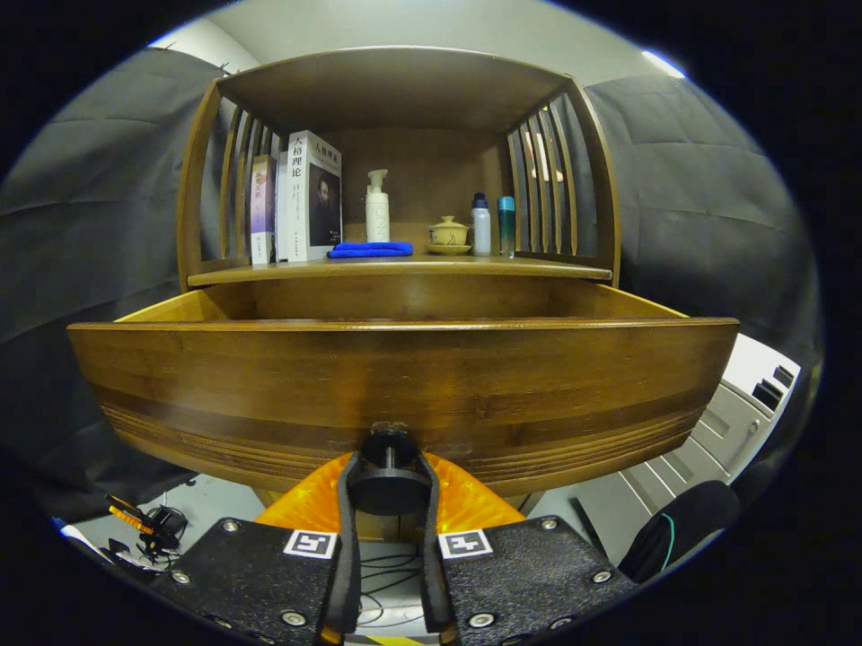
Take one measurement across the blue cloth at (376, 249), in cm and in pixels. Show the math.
Real size ≈ 13.6 cm
Endpoints: (330, 251), (411, 249)
Size in the image = √((411 - 330)² + (251 - 249)²) = 81 px
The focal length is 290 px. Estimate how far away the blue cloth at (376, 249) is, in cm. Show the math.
Distance = focal length × real size / size in the image = 290 × 13.6 / 81 = 48.7 cm
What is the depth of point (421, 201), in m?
0.578
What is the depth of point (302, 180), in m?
0.383
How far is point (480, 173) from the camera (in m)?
0.548
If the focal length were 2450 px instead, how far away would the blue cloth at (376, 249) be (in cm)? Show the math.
Distance = focal length × real size / size in the image = 2450 × 13.6 / 81 = 411.4 cm
